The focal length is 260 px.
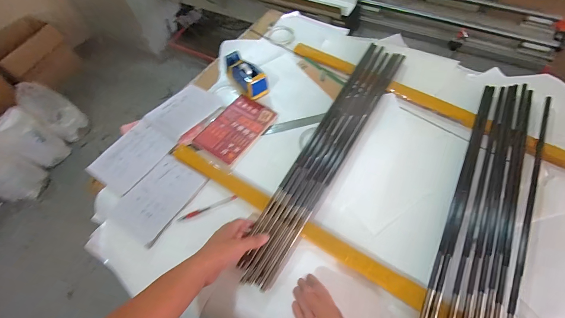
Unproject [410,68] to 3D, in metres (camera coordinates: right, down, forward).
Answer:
(0.374, -0.264, 0.771)

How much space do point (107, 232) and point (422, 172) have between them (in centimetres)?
73.6

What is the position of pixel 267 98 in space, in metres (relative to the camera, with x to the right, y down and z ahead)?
(-0.044, -0.175, 0.765)

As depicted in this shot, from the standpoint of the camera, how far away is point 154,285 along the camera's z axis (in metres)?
0.383

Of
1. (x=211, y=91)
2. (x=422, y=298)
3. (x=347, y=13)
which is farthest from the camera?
(x=347, y=13)

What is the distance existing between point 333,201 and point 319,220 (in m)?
0.056

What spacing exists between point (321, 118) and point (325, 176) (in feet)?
0.575

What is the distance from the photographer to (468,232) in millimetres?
519

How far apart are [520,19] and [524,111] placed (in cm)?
113.8

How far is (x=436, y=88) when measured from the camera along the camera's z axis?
72.9 centimetres

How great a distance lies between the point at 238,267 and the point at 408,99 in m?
0.604

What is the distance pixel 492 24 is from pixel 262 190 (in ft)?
5.395

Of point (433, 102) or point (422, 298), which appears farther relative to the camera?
point (433, 102)

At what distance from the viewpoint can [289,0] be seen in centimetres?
160.9

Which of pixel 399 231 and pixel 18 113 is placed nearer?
pixel 399 231

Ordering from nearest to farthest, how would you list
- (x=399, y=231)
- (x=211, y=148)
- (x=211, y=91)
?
(x=399, y=231) → (x=211, y=148) → (x=211, y=91)

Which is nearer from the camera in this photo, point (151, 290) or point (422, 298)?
point (151, 290)

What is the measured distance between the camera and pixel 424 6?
1520 mm

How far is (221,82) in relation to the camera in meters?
0.790

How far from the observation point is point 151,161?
664 millimetres

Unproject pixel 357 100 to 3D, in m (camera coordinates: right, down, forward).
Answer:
(0.202, -0.157, 0.710)

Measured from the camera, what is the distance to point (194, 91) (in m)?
0.759

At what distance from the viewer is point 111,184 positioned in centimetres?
62.5
